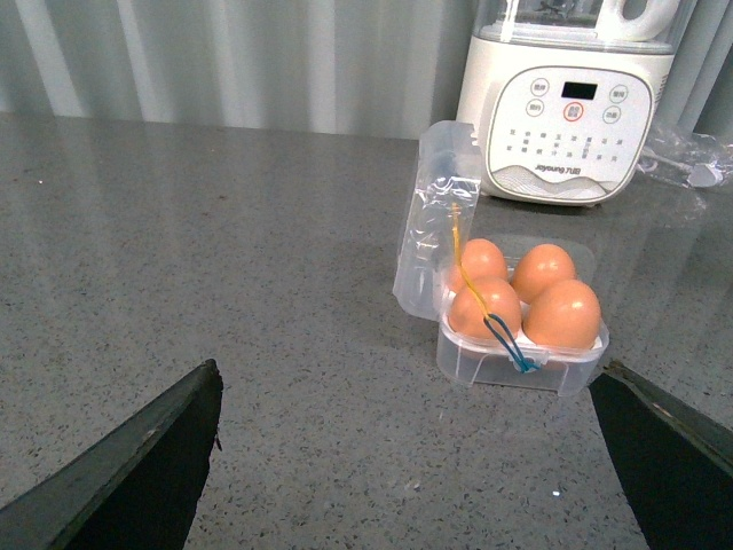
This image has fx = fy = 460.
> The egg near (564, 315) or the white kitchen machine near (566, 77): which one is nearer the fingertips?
the egg
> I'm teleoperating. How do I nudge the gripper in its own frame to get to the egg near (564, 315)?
right 0.106 m / down 0.080 m / forward 0.141 m
